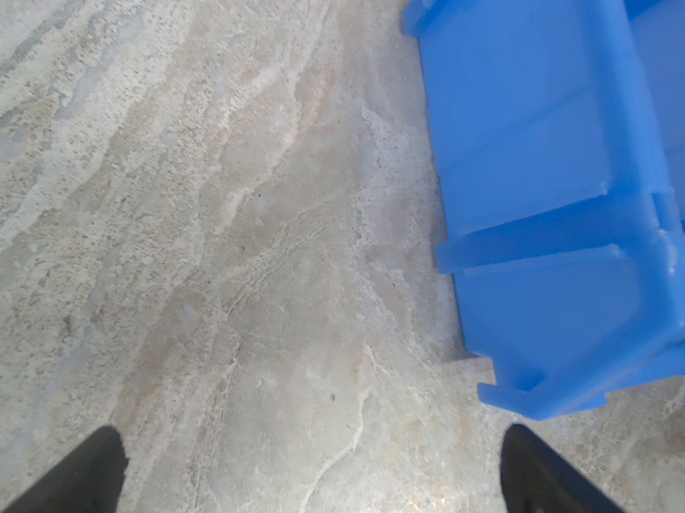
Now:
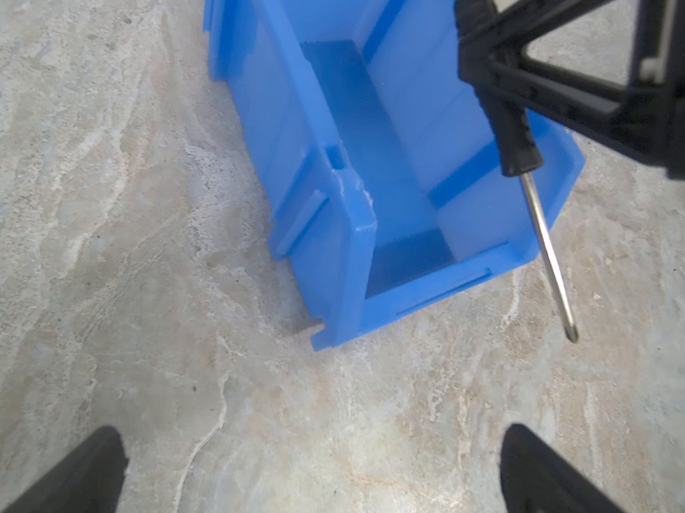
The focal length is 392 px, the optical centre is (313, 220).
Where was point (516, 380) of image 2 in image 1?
[667, 480]
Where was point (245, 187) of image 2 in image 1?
[418, 175]
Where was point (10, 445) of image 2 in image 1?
[145, 410]
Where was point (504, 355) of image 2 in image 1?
[660, 448]
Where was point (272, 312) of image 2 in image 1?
[424, 330]
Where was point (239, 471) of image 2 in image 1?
[365, 503]
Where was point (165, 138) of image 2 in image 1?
[343, 93]
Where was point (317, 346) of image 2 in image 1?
[487, 399]
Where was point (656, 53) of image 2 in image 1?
moved
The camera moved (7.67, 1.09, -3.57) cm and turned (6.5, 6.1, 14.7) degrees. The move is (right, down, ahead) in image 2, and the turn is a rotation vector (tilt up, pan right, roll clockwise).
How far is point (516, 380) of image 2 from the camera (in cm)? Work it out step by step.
In image 1: (667, 480)
Lens distortion: small, but non-square pixels can throw off triangulation
Estimated depth ≈ 27.8 cm
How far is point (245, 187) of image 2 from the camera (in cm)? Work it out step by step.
In image 1: (418, 175)
Lens distortion: small
Corrected for the turn = (418, 175) rotated by (-6.5, -6.1, -14.7) degrees = (365, 201)
Disparity in x = 365 - 245 = 120 px
Pixels from centre = 365 - 313 = 52 px
Depth = (focal length × move right - pixels from centre × move ahead) / disparity = (392 × 7.67 - 52 × (-3.57)) / 120 = (3006.64 - (-185.64)) / 120 = 3192.28 / 120 = 26.6 cm
